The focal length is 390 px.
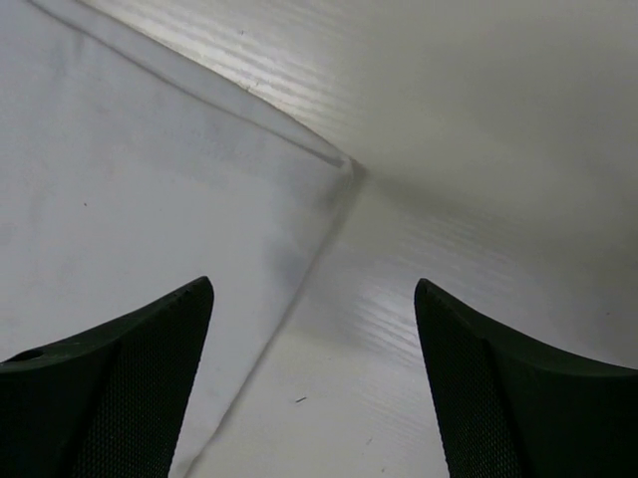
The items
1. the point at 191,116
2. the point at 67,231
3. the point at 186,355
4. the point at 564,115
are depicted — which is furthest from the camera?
the point at 67,231

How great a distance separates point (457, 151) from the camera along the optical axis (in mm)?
164

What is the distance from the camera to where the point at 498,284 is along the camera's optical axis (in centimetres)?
18.1

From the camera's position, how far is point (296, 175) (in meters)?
0.177

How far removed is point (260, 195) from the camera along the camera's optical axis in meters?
0.182

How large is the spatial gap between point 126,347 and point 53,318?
182 mm

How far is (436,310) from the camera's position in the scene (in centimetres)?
11.8

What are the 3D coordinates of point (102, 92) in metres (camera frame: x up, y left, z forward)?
(0.065, 0.102, 0.176)

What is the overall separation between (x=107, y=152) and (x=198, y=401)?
0.490 ft

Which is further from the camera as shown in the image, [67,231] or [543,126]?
[67,231]

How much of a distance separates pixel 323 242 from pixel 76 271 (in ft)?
0.455

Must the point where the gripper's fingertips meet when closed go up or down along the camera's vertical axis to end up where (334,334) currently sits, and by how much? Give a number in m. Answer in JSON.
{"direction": "down", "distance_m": 0.032}

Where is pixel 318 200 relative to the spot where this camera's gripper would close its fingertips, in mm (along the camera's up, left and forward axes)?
(35, -2, 30)

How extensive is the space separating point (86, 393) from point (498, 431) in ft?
0.258

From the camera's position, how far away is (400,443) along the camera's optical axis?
0.221m

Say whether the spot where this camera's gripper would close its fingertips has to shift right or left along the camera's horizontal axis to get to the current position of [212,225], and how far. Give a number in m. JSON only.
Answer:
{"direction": "left", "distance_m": 0.050}

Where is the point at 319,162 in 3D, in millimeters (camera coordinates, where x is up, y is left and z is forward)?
(32, 4, 174)

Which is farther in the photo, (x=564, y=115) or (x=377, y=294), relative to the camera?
(x=377, y=294)

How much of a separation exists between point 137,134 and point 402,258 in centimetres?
13.6

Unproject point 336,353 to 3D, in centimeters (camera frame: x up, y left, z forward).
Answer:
(-6.2, -0.4, 20.6)

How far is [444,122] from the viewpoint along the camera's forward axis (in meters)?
0.161

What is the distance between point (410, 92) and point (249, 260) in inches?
4.23

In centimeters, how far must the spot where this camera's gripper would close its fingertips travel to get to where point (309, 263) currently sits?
4.2

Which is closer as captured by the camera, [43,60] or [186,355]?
[186,355]

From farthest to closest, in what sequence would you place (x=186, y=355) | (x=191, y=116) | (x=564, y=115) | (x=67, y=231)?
1. (x=67, y=231)
2. (x=191, y=116)
3. (x=564, y=115)
4. (x=186, y=355)

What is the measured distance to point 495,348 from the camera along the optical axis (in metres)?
0.082

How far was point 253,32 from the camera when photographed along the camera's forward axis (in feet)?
0.523
